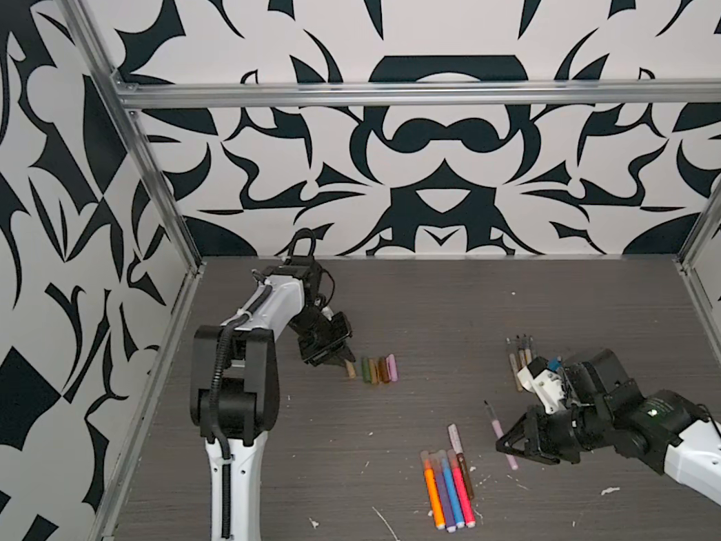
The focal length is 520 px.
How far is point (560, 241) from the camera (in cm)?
124.6
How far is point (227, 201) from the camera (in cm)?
114.4
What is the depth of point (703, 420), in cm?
55.5
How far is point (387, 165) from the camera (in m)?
1.091
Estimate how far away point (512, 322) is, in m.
1.132
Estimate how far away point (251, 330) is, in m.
0.631
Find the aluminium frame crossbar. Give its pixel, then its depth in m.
(353, 93), 0.972 m
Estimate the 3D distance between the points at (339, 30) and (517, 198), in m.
0.500
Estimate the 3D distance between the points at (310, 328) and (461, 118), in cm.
50.2
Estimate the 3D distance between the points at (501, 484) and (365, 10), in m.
0.823
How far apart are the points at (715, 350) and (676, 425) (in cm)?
66.2
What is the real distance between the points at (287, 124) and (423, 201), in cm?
32.4
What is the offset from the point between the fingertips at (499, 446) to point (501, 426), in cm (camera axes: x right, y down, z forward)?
0.5, -2.8, 1.4
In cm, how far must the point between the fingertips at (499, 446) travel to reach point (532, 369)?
12.5
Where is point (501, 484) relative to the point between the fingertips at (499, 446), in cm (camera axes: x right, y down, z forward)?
2.2, 9.7, 12.3
